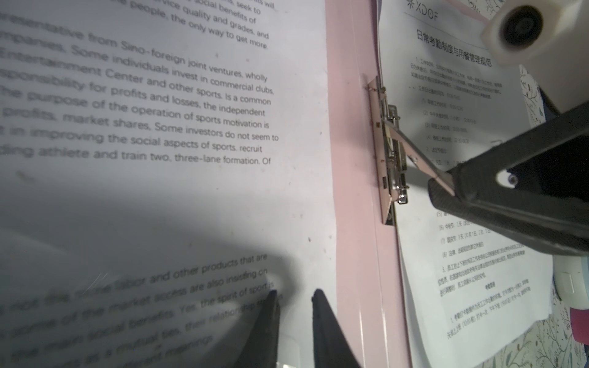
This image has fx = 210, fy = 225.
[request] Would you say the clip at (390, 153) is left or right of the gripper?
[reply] right
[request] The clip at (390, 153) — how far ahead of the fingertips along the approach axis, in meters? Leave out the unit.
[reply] 0.070
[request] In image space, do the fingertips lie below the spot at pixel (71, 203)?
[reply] yes
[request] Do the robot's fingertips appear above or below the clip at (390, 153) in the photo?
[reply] below
